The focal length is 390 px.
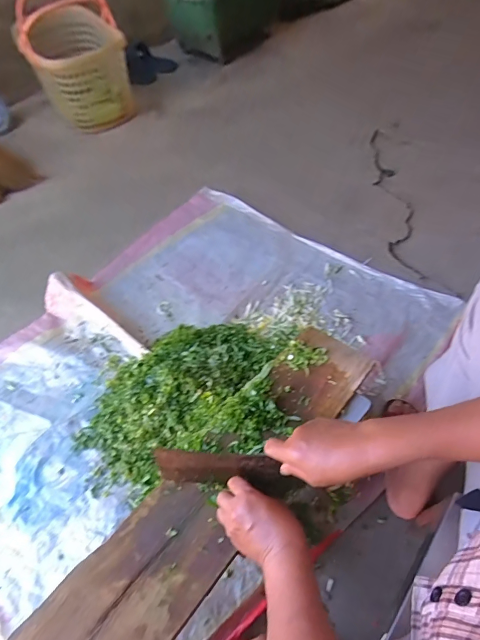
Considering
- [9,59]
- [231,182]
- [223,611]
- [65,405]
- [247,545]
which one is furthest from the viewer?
[9,59]

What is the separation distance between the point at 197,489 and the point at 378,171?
1181 mm

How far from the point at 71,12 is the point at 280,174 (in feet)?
3.188

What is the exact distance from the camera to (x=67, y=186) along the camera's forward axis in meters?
1.299

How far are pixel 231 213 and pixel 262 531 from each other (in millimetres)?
1000

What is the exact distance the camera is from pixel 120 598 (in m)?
0.439

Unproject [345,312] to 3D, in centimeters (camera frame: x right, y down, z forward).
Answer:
(26.2, -0.6, 97.5)

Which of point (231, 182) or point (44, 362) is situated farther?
point (231, 182)

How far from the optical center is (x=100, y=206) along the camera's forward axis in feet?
4.365

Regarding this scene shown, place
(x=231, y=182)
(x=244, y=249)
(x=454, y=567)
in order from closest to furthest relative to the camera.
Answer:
(x=454, y=567), (x=244, y=249), (x=231, y=182)

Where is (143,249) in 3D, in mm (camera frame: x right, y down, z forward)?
(-273, -181, 1180)

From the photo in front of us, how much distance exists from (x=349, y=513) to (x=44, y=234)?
1.143 m

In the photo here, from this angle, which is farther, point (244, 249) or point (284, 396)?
point (244, 249)

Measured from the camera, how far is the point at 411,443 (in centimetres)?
37.1

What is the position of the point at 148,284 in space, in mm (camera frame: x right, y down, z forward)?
(-242, -79, 1083)

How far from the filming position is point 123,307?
103.3 cm

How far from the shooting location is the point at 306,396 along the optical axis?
60.0 centimetres

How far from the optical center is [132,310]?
1.029 meters

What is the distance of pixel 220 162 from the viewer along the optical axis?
4.289 feet

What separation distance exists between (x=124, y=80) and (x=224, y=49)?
472mm

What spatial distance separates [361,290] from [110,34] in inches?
51.68

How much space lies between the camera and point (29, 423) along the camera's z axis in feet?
2.747

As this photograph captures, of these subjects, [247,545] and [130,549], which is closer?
[247,545]
